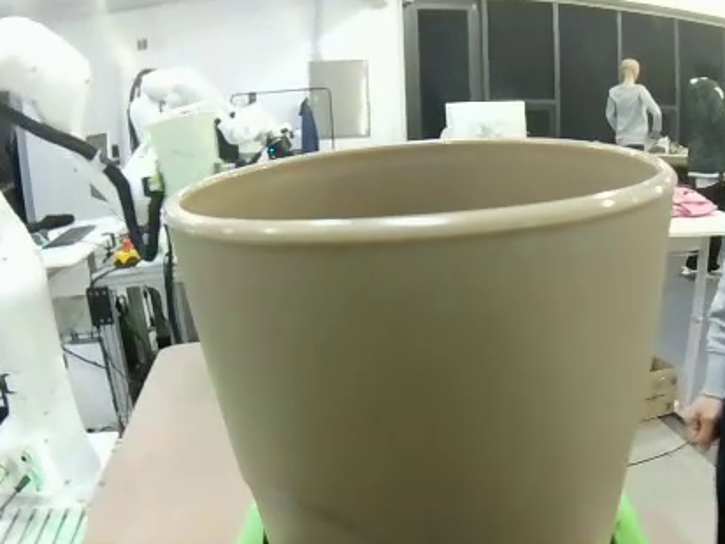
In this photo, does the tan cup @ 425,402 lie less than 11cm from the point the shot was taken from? Yes
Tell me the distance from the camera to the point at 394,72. 605cm
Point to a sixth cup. No sixth cup in view
